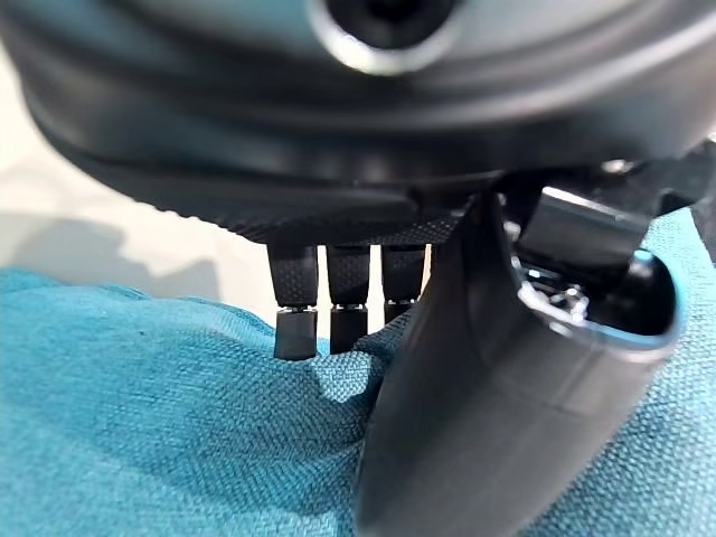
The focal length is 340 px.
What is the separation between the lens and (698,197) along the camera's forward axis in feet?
0.220

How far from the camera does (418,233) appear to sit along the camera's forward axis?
90mm

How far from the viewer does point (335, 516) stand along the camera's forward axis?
0.085 m

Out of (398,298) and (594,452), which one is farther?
(398,298)

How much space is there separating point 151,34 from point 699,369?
0.122m

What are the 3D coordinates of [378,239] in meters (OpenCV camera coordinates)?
(0.001, -0.012, 0.096)

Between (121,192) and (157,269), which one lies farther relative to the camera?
(157,269)

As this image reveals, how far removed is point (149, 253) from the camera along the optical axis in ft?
0.932

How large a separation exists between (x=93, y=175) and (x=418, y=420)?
82 mm

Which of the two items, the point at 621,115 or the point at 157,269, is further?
the point at 157,269

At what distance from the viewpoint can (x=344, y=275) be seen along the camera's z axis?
133mm

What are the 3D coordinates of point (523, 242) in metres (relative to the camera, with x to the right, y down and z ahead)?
(0.028, -0.007, 0.064)

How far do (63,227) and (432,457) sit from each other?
29.4 cm

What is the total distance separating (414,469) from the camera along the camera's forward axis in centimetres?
7.9

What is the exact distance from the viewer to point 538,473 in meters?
0.067

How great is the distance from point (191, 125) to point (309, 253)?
6.8cm

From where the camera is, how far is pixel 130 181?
0.063 meters
